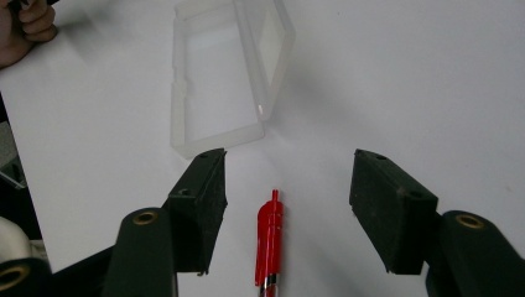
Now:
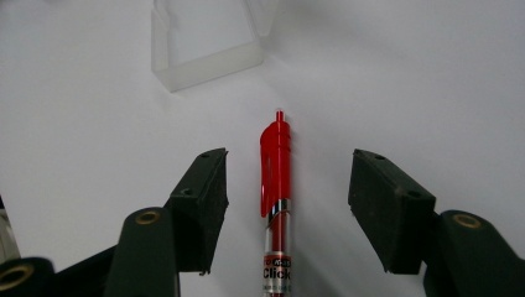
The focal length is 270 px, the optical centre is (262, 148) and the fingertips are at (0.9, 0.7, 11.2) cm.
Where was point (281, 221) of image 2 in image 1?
[270, 294]
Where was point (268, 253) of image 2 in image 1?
out of view
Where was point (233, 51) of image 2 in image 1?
[239, 131]
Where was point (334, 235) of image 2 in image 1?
out of view
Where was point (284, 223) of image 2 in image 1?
[272, 295]
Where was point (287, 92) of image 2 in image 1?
[284, 168]
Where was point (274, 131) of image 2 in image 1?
[269, 210]
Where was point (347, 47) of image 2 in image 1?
[338, 126]
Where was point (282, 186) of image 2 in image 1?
[273, 262]
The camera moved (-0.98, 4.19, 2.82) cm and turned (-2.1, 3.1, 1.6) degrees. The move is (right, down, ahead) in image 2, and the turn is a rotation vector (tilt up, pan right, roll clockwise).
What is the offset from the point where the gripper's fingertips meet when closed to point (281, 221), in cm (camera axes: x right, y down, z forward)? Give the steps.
Match in image 1: (270, 294)
Lens distortion: small
Without the rotation = (270, 294) rotated by (2.1, -3.1, -1.6) degrees = (259, 281)
Disparity in y = 281 - 221 = 60 px
Pixels from centre = 281 - 148 = 133 px
Depth = (focal length * move down - pixels from centre * move ahead) / disparity = (270 * 4.19 - 133 * 2.82) / 60 = (1131.3 - 375.06) / 60 = 756.24 / 60 = 12.6 cm
Right of the camera = (x - centre x) * depth / focal length = (281 - 262) * 12.6 / 270 = 0.9 cm
Down from the camera = (y - centre y) * depth / focal length = (221 - 148) * 12.6 / 270 = 3.4 cm
From the fingertips = (right, down, depth) - fingertips = (0.9, 3.4, 12.6) - (0.9, 0.7, 11.2) = (0.0, 2.7, 1.4) cm
Would the fingertips close on that exact spot? no
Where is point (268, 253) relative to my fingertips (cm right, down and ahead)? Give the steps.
Match in image 1: out of view, so can't triangulate
Depth: about 11.8 cm
Right of the camera = (x - centre x) * depth / focal length = (268 - 262) * 11.8 / 270 = 0.3 cm
Down from the camera = (y - centre y) * depth / focal length = (253 - 148) * 11.8 / 270 = 4.6 cm
From the fingertips = (right, down, depth) - fingertips = (0.3, 4.6, 11.8) - (0.9, 0.7, 11.2) = (-0.6, 3.9, 0.6) cm
Would the fingertips close on that exact spot? no
